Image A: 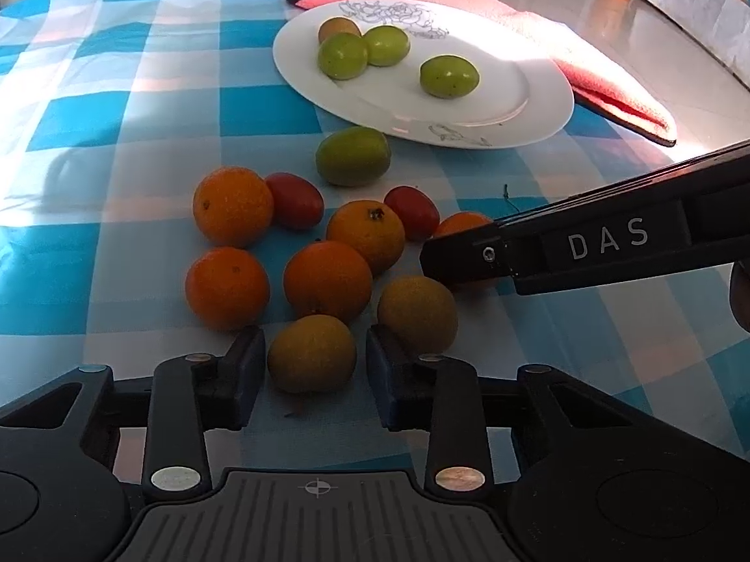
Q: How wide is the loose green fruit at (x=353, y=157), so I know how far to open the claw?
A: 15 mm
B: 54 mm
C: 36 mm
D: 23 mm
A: C
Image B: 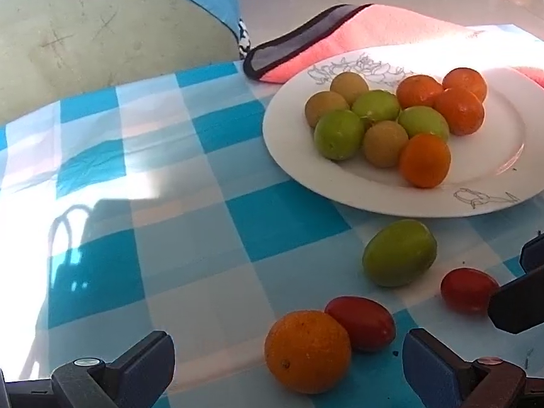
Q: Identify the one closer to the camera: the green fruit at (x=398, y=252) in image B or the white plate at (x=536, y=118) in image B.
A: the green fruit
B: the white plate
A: A
